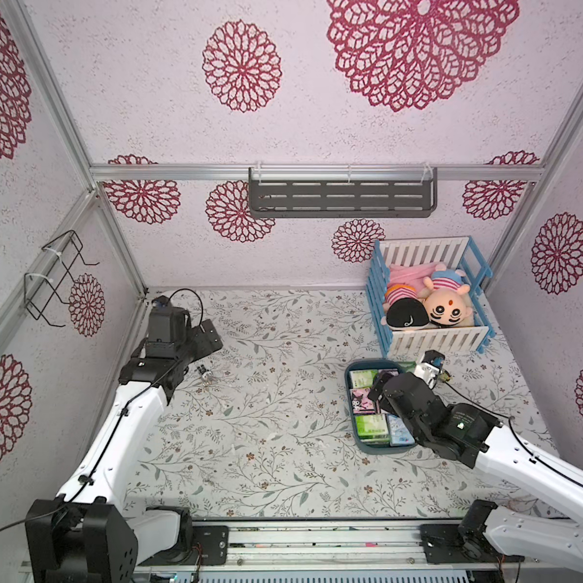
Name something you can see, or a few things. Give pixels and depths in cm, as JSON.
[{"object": "blue white toy crib", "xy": [387, 252], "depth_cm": 109.8}, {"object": "pink plush doll", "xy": [404, 311], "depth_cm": 103.0}]
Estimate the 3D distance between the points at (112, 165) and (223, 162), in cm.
29.0
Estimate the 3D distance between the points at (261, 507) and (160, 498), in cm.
23.2
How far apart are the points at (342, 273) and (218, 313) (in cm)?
43.9
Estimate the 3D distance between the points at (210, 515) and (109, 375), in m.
0.537
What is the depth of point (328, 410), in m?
0.958
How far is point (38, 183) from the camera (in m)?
0.788
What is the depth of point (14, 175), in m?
0.718
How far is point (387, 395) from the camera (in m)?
0.597
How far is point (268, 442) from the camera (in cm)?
90.6
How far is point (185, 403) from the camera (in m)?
0.972
